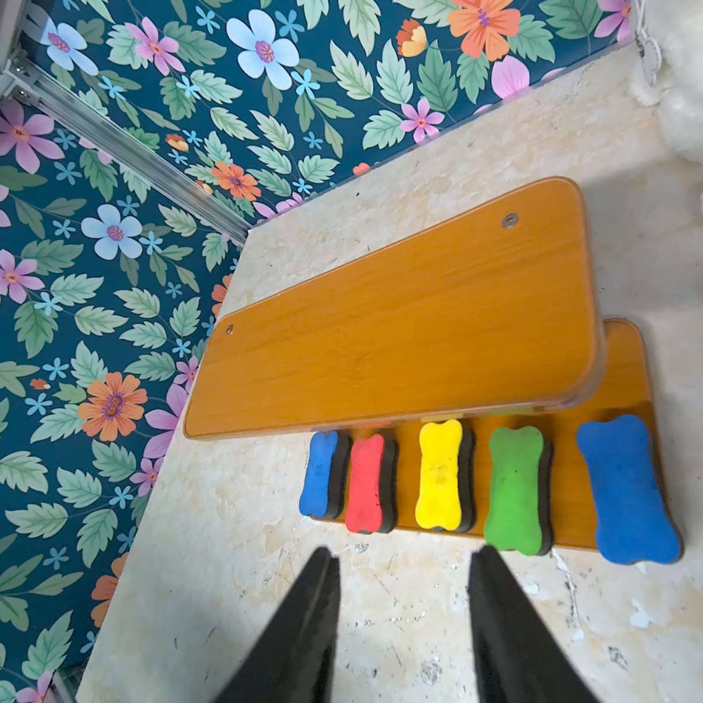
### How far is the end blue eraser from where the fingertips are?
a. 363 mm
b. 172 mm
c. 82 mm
b

